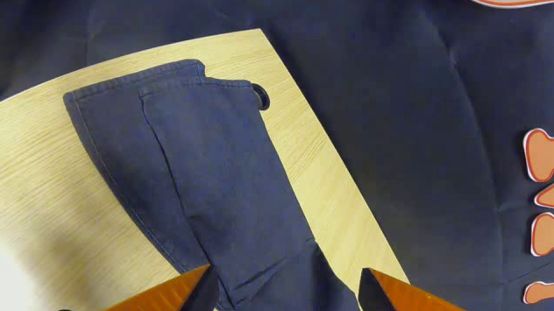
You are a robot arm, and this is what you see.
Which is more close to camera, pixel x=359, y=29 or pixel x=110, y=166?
pixel x=110, y=166
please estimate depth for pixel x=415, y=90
48.7 centimetres
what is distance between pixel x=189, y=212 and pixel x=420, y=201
53.8 centimetres
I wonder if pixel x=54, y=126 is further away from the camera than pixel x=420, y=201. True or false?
false
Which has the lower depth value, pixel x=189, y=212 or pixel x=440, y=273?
pixel x=189, y=212
